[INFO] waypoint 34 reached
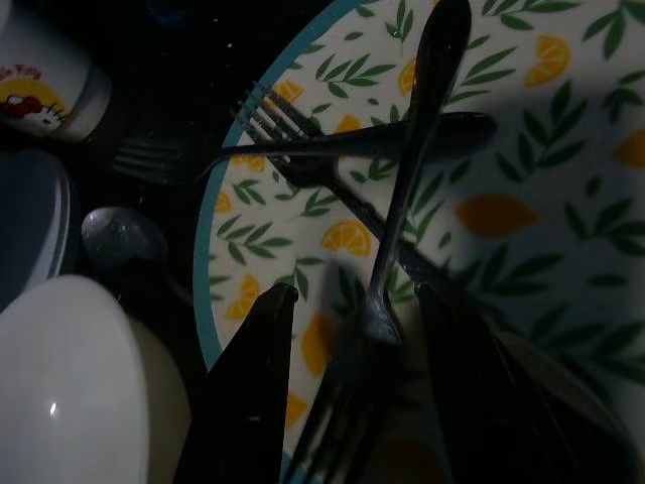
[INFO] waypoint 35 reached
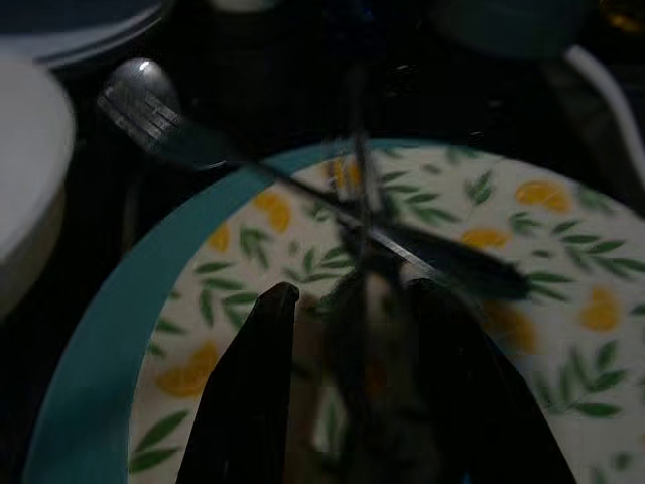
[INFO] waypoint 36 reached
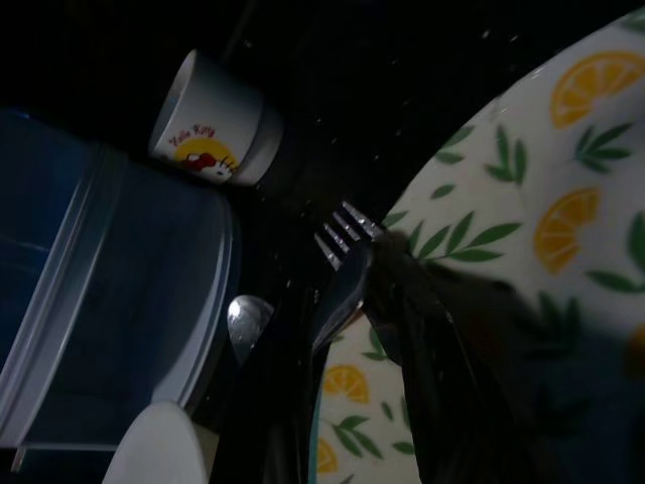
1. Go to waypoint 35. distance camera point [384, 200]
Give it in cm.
Relative to the camera, point [384, 200] sits at a depth of 16.0cm.
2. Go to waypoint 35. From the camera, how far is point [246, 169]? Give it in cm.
Point [246, 169] appears at a camera distance of 15.9cm.
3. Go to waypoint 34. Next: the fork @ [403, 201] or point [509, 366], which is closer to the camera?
Out of the fork @ [403, 201] and point [509, 366], closest to the camera is point [509, 366].
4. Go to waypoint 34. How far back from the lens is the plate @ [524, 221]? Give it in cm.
In camera coordinates, the plate @ [524, 221] has a depth of 12.4cm.
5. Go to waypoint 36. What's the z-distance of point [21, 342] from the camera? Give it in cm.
The depth of point [21, 342] is 22.9cm.
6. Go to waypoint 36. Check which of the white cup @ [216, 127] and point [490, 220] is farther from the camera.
Of the white cup @ [216, 127] and point [490, 220], the one farther from the camera is the white cup @ [216, 127].
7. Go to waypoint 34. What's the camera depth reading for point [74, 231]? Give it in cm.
The range from the camera to point [74, 231] is 25.9cm.
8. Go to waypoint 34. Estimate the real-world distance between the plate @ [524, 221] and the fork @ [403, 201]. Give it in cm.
A straight line from the plate @ [524, 221] to the fork @ [403, 201] would be 3.8cm long.
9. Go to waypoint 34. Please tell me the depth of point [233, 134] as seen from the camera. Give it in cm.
The estimated depth of point [233, 134] from the camera is 19.5cm.
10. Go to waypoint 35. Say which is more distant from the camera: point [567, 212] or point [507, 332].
Of point [567, 212] and point [507, 332], the more distant from the viewpoint is point [567, 212].
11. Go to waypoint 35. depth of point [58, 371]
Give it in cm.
The camera's distance to point [58, 371] comes out to 10.6cm.
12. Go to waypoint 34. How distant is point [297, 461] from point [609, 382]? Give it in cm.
The Euclidean distance from point [609, 382] to point [297, 461] measures 8.7cm.
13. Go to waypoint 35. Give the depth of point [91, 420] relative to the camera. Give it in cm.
The camera sees point [91, 420] at a depth of 10.1cm.
